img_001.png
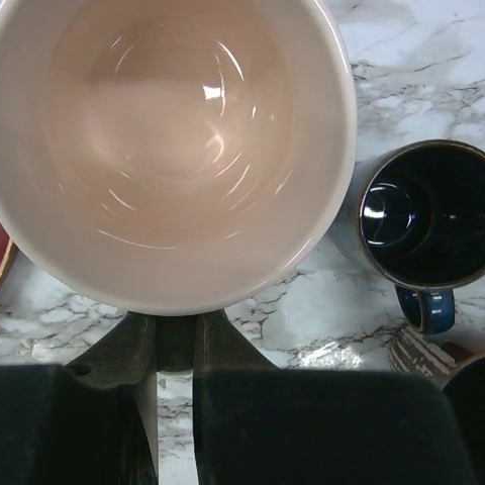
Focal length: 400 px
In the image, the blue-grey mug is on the right.
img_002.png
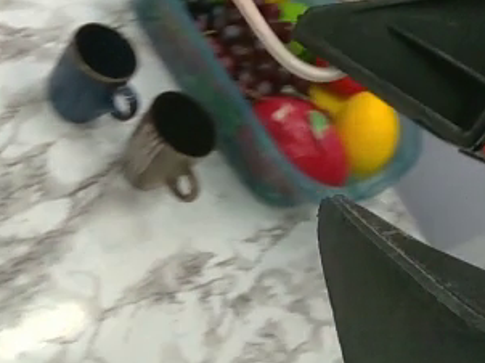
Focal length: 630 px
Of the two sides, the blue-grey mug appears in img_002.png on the left.
